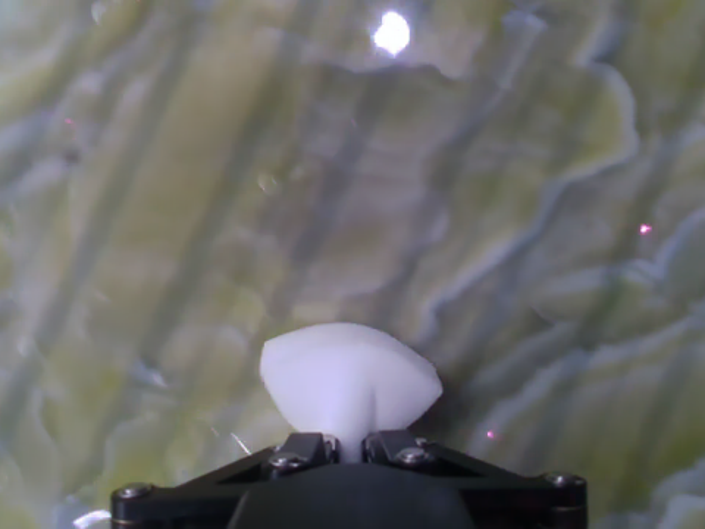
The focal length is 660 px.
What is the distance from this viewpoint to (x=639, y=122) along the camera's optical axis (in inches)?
10.70

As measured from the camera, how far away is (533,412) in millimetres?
269

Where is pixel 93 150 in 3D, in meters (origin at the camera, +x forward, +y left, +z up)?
(0.269, 0.104, 0.046)

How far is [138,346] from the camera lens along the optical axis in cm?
26.7

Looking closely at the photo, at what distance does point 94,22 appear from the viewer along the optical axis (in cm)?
26.9

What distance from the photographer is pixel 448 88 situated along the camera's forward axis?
0.27 meters

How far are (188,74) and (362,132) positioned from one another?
0.243ft

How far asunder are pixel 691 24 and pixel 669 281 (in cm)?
10.7

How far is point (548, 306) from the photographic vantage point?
0.27m

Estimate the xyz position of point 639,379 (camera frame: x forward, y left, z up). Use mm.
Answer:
(270, -117, -47)

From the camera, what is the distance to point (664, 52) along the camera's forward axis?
0.893 ft

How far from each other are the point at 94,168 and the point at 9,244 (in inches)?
1.77

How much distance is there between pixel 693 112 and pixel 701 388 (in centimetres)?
11.3

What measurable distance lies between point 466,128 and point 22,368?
0.662 feet

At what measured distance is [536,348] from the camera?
270mm

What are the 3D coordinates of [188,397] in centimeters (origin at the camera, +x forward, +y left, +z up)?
(26.7, 6.5, -5.3)

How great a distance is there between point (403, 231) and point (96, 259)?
124mm

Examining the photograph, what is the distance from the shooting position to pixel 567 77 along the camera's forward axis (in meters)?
0.27
